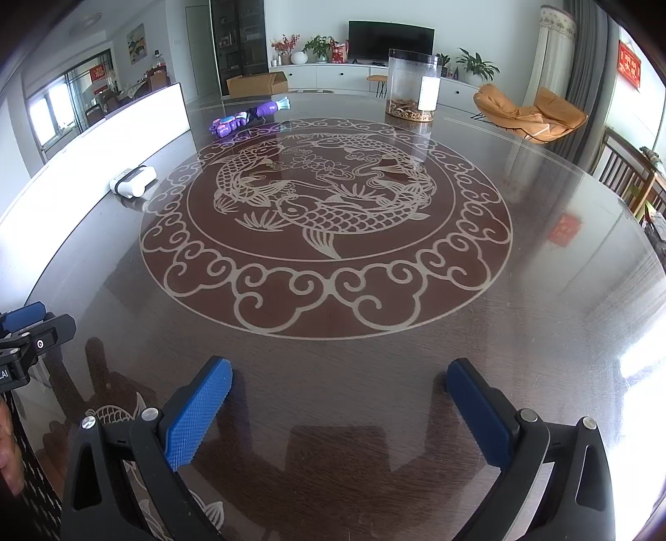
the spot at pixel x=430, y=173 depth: 22 cm
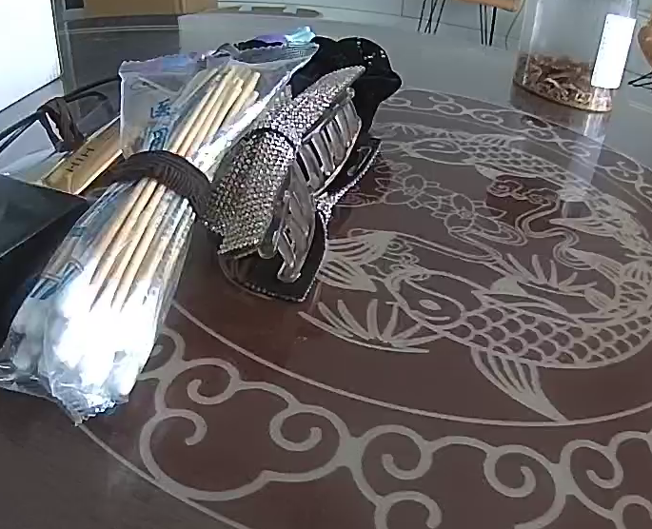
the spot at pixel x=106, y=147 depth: 27 cm
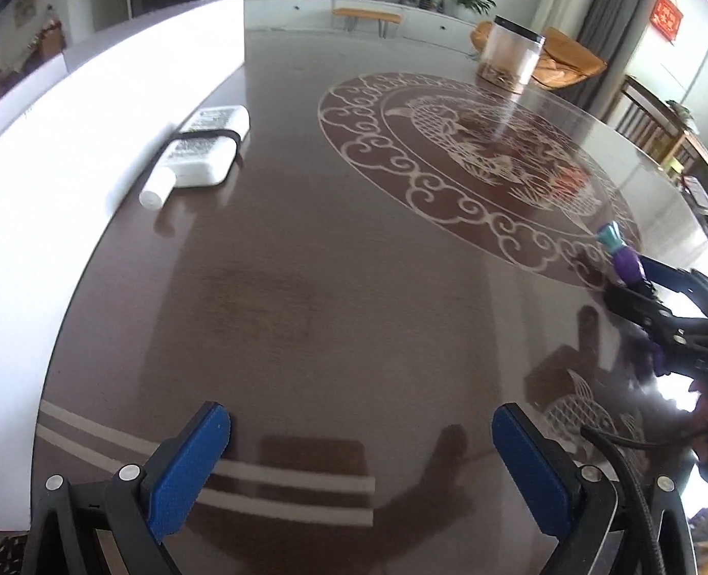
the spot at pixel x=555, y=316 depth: 16 cm
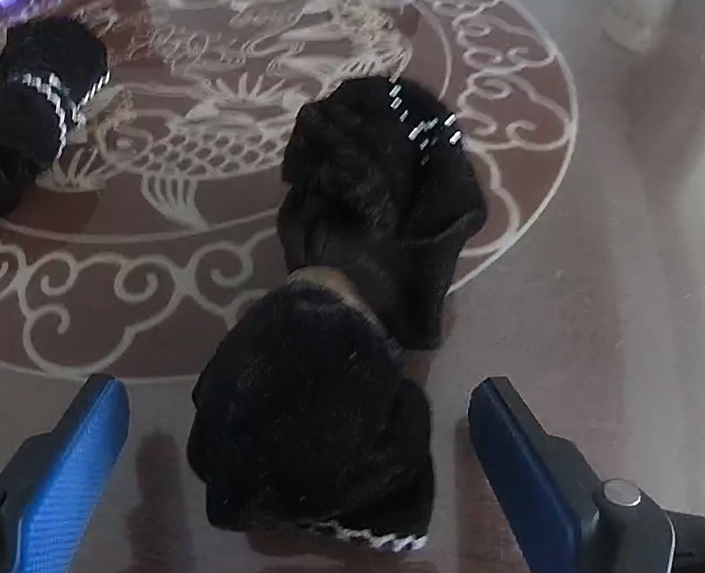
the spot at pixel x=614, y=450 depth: 12 cm
